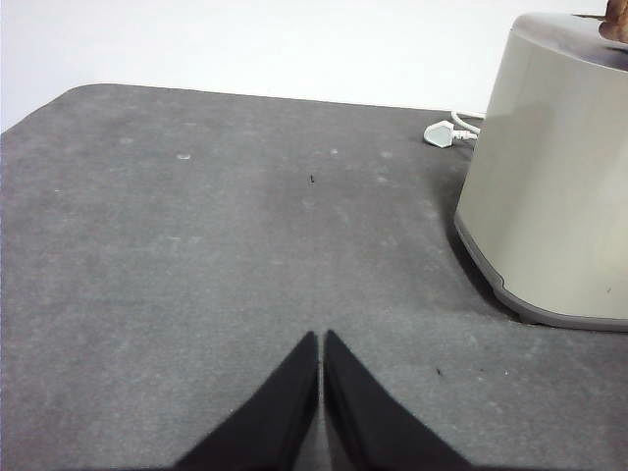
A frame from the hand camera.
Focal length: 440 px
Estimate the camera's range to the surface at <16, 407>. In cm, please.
The surface at <16, 407> sits about 22.9 cm away.
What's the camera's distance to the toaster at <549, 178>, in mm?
I'd say 264 mm.
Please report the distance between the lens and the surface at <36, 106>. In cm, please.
Approximately 70.2 cm.
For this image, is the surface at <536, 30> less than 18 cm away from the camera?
No
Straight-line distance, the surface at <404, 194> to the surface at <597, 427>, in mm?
Close to 277 mm.
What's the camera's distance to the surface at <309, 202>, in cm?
43.9 cm from the camera.
